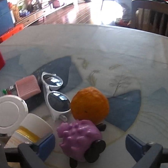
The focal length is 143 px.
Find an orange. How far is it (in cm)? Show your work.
Location: (90, 104)
Edge pixels: (72, 99), (109, 110)
Size in the image = sqrt((109 - 72)^2 + (110 - 99)^2) = 39 px
Physical size: about 5.4 cm
Distance = focal length * physical size / size in the image = 143 * 5.4 / 39 = 19.8 cm
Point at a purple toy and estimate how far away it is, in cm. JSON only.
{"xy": [79, 141], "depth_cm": 15.5}
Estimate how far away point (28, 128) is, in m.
0.168
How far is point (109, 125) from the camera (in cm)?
21.6
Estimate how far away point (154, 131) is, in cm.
20.3
